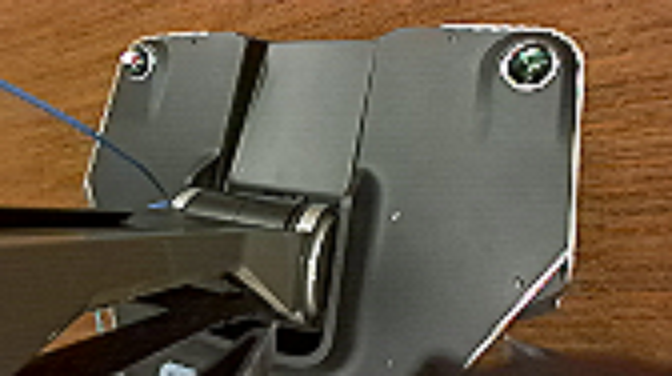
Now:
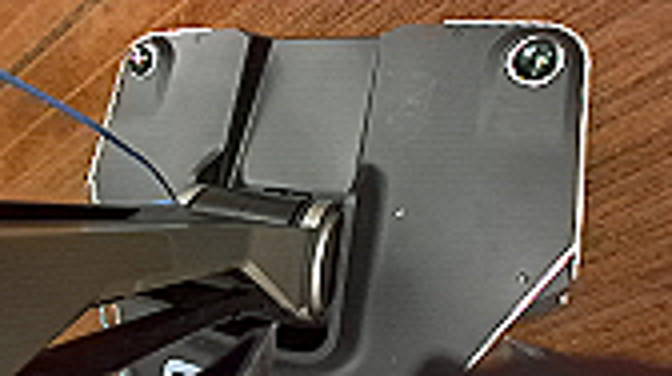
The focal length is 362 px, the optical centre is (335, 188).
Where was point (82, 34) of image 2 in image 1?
out of view
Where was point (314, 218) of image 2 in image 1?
moved
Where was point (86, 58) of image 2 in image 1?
out of view
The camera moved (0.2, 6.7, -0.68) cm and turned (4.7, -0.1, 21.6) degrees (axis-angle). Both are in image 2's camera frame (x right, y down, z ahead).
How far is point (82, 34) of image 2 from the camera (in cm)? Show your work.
In image 1: out of view, so can't triangulate
Depth by eye ≈ 95.5 cm
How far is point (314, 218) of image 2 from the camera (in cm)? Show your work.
In image 1: it moved, so can't triangulate
Depth by eye ≈ 33.8 cm
